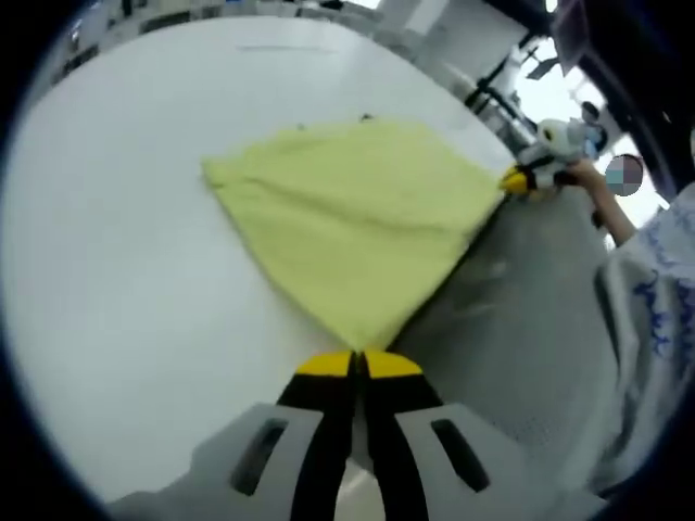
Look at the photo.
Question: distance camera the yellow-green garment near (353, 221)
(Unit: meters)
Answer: 0.200 meters

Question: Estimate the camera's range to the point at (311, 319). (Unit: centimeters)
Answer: 15.4 centimeters

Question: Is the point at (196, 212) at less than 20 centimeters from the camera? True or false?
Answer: true

